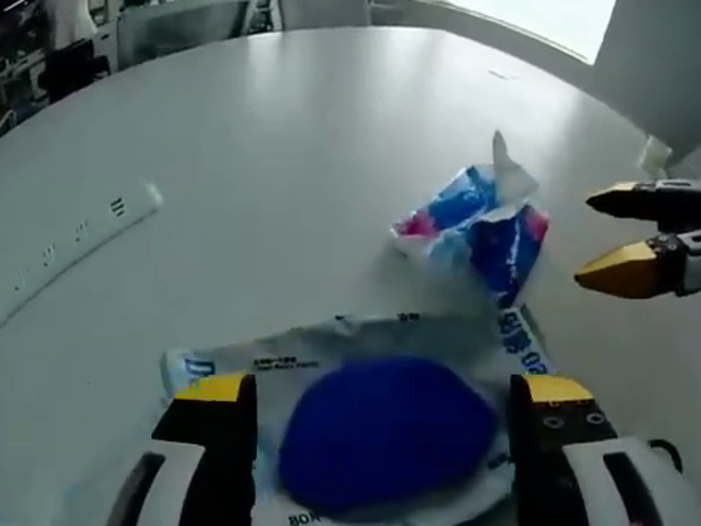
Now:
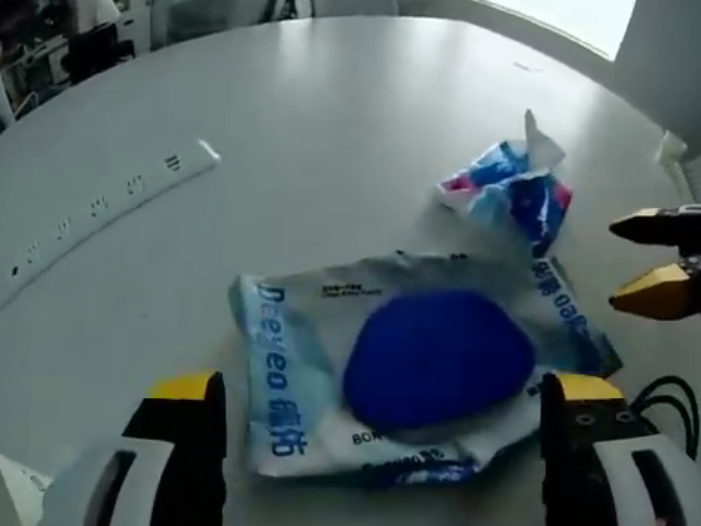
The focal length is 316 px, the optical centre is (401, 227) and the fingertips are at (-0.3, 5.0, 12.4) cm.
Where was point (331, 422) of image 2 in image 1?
[266, 504]
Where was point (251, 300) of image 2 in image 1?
[178, 377]
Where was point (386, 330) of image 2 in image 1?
[326, 405]
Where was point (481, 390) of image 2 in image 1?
[431, 468]
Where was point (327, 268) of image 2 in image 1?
[257, 339]
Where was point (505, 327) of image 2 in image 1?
[462, 395]
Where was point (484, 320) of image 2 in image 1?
[438, 388]
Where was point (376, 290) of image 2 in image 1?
[312, 362]
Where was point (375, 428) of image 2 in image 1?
[313, 509]
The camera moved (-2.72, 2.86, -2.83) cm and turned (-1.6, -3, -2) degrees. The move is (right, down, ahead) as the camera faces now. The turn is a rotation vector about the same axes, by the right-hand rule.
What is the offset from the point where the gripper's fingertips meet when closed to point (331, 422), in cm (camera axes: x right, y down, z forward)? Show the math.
In image 1: (266, 504)
Lens distortion: too large to triangulate
Depth by eye ≈ 13.1 cm
Right of the camera ≈ -3.4 cm
Down from the camera ≈ 9.6 cm
Offset = (right, down, depth) - fingertips = (-3.4, 9.6, 13.1) - (-0.3, 5.0, 12.4) = (-3.1, 4.6, 0.7) cm
Is that point where the fingertips would close? no
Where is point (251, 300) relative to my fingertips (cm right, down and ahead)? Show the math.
In image 1: (178, 377)
Lens distortion: too large to triangulate
Depth by eye ≈ 16.6 cm
Right of the camera ≈ -8.7 cm
Down from the camera ≈ 4.3 cm
Offset = (right, down, depth) - fingertips = (-8.7, 4.3, 16.6) - (-0.3, 5.0, 12.4) = (-8.4, -0.7, 4.2) cm
Is that point where the fingertips would close? no
